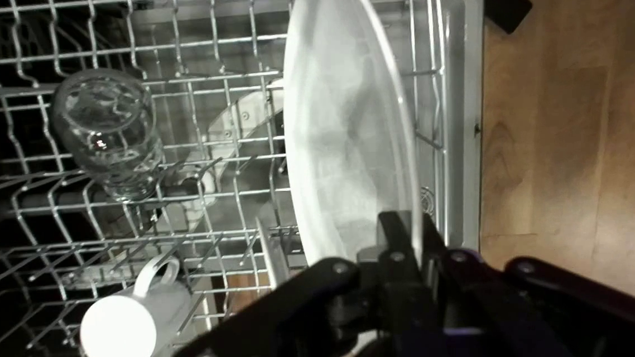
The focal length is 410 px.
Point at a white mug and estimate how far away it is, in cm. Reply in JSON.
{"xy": [119, 335], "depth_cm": 44.1}
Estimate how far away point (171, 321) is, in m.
0.475
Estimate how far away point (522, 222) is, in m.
1.090
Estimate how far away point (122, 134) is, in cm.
34.0
